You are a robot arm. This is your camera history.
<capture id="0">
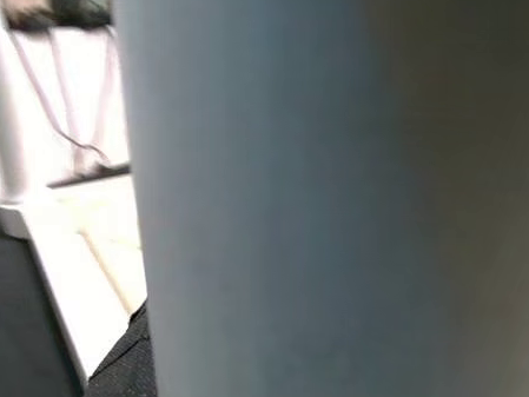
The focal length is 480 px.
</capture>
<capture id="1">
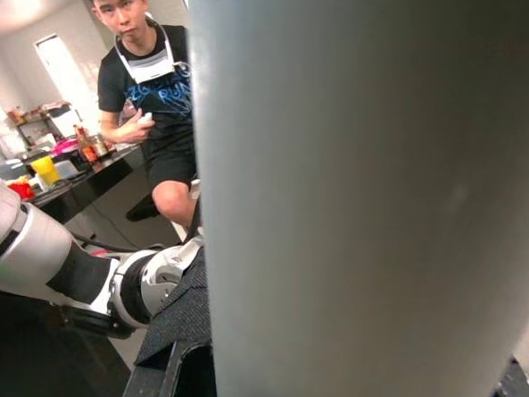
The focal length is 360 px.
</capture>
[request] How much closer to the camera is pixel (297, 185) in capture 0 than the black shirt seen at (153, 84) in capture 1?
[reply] 119.6cm.
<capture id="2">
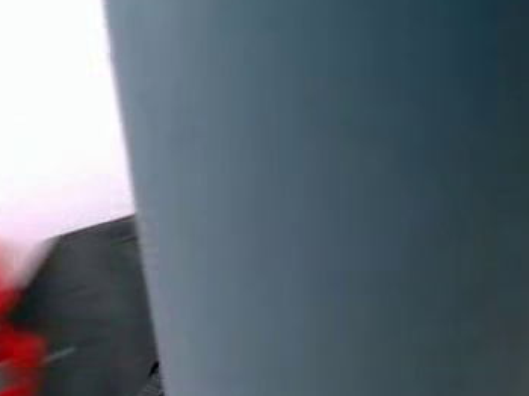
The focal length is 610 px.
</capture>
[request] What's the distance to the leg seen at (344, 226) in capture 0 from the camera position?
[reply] About 4.4cm.
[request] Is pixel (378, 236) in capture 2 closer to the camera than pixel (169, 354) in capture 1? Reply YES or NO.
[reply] YES.
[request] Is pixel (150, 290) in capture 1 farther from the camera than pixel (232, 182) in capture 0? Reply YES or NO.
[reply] YES.
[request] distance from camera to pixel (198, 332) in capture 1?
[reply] About 6.7cm.
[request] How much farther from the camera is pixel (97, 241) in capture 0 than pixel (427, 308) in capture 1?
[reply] 30.9cm.
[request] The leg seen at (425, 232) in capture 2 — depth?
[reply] About 4.2cm.
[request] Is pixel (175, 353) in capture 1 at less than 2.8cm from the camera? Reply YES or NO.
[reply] NO.
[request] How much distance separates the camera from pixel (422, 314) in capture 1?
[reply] About 4.8cm.
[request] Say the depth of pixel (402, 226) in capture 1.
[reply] About 4.2cm.
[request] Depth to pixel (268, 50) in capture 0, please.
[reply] About 4.1cm.
